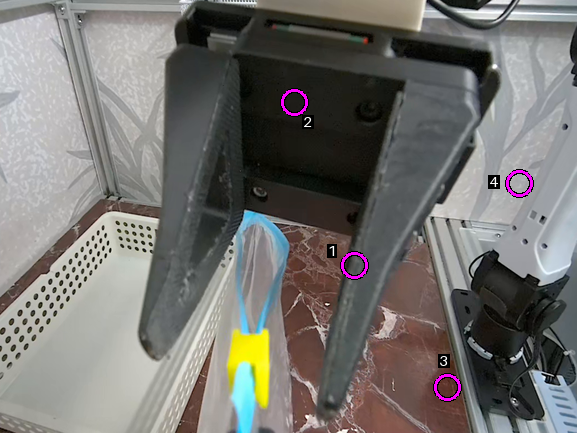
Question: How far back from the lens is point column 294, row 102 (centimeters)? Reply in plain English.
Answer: Roughly 11.9 centimeters.

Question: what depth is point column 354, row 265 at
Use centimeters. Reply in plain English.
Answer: About 9.0 centimeters from the camera.

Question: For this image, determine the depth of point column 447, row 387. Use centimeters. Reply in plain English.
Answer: It's roughly 49.6 centimeters from the lens.

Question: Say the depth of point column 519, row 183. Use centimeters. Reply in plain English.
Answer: About 76.3 centimeters.

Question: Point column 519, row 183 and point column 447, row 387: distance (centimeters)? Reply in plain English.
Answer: Best guess: 44.1 centimeters.

